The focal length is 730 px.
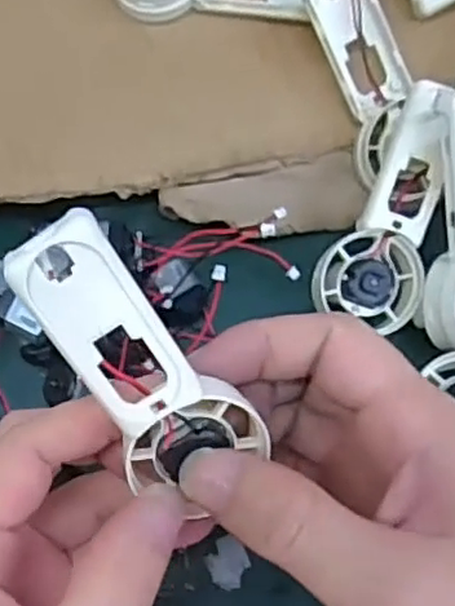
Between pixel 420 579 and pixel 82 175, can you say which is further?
pixel 82 175

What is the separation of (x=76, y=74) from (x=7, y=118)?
3.5 centimetres

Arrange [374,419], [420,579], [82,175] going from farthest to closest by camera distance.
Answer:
[82,175], [374,419], [420,579]

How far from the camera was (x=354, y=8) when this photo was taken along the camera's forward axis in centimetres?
32.8

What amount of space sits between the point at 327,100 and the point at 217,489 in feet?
0.661

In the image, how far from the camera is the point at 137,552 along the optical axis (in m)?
0.182

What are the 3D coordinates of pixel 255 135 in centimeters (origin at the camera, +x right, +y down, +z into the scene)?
(0.9, -6.8, 33.1)

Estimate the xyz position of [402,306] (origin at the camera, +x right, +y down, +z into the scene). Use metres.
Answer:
(0.067, 0.004, 0.308)

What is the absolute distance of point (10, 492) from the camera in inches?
7.31

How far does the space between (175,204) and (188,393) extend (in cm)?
14.9

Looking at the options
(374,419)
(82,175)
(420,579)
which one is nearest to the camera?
(420,579)

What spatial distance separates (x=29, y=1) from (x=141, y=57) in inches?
2.19

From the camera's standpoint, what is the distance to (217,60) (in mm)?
339

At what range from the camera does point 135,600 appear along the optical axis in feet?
0.588

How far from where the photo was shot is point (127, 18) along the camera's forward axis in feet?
1.114

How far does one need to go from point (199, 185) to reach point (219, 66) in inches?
1.99

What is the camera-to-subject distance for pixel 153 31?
1.116 feet

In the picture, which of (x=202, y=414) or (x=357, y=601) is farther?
(x=202, y=414)

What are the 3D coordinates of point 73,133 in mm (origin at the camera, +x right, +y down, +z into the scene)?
(-66, -70, 321)

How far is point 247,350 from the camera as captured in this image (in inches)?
8.21

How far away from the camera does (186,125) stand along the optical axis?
0.330 metres

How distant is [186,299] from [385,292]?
0.077 m

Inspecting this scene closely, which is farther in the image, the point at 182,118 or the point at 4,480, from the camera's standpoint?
the point at 182,118
